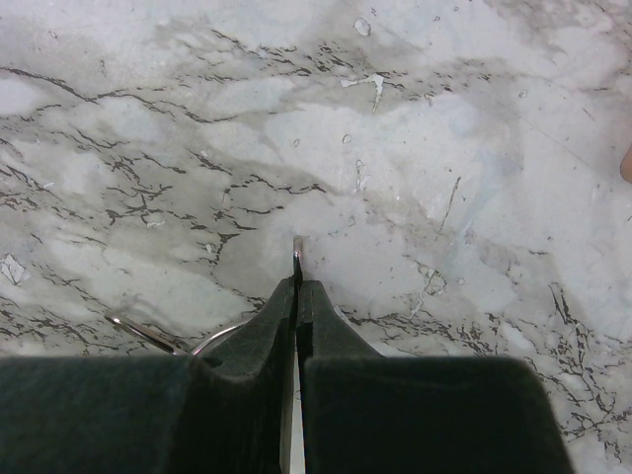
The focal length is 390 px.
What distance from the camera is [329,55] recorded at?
139 mm

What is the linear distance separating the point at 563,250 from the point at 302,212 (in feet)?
0.36

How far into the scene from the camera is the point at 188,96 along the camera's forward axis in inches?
5.41

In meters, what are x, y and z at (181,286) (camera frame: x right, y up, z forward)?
(-0.053, -0.019, 0.149)

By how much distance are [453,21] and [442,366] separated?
14.5 centimetres

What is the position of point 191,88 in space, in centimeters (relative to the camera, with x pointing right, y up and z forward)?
(-4.5, 5.3, 13.7)

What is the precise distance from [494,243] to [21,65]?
0.606ft

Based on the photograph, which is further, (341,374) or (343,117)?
(343,117)

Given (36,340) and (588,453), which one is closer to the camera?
(36,340)

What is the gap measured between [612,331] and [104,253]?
21.4cm

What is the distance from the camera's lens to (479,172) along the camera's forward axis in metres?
0.15

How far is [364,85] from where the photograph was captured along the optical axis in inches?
5.58

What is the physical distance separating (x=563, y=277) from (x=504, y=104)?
0.08 meters

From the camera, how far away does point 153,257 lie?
0.15 meters

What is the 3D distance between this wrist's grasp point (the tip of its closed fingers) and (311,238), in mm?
19

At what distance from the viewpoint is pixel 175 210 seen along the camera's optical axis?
0.14 meters

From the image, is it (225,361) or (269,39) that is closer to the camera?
(225,361)

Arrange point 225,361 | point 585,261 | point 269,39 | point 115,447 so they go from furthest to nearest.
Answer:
point 585,261 → point 269,39 → point 225,361 → point 115,447

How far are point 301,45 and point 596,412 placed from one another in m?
0.20

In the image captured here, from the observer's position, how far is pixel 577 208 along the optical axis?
6.18 inches

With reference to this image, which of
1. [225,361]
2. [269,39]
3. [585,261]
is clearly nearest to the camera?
[225,361]

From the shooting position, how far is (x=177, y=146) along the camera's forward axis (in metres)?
0.14

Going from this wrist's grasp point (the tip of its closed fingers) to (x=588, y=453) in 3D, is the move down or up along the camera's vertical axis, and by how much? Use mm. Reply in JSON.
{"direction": "down", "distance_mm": 82}

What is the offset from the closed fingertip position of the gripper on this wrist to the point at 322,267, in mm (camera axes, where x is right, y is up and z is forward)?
(9, 7, 3)

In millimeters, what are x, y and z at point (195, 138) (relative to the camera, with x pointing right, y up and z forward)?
(-44, 36, 140)

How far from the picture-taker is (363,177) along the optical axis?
0.15 meters

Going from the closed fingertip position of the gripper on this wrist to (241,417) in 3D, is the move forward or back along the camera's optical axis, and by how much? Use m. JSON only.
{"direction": "back", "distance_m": 0.100}
